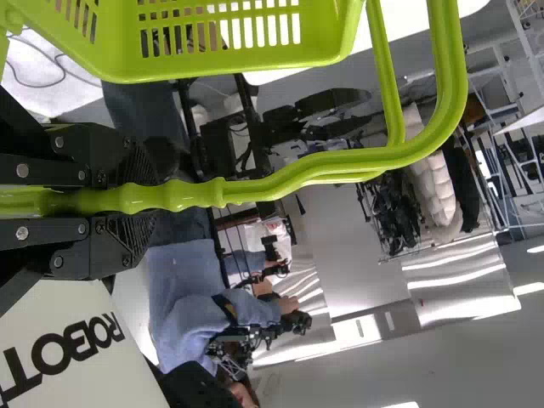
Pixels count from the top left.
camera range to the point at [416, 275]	3.58 m.
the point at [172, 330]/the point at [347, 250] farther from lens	The point at [347, 250].
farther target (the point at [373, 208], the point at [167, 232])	The point at [373, 208].
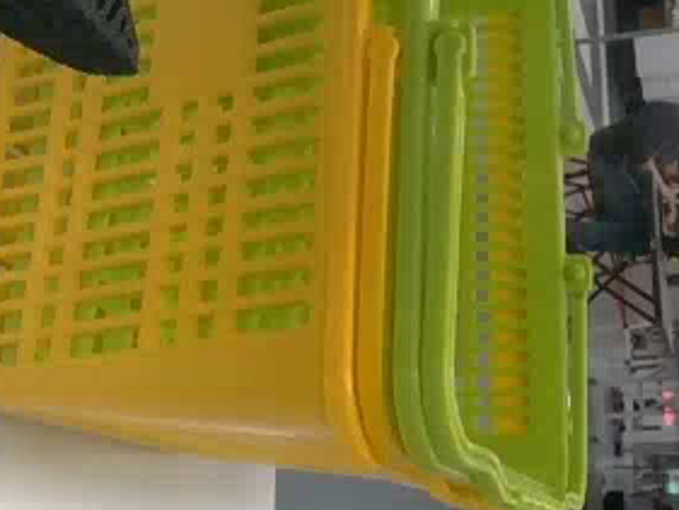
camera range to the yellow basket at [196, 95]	0.36 m.
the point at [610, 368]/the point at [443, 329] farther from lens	The point at [610, 368].
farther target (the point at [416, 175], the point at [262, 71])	The point at [262, 71].
